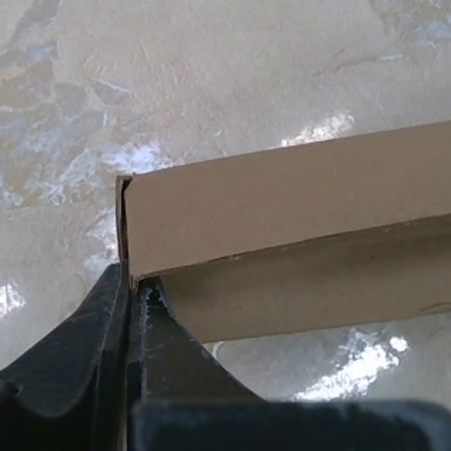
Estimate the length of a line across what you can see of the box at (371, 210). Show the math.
True span ≈ 6.1 cm
Edge pixels: (360, 136), (388, 318)
Span in pixels = √((388 - 360)² + (318 - 136)²) = 184 px
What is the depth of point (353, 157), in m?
0.16
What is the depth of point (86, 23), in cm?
27.1
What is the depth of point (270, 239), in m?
0.13
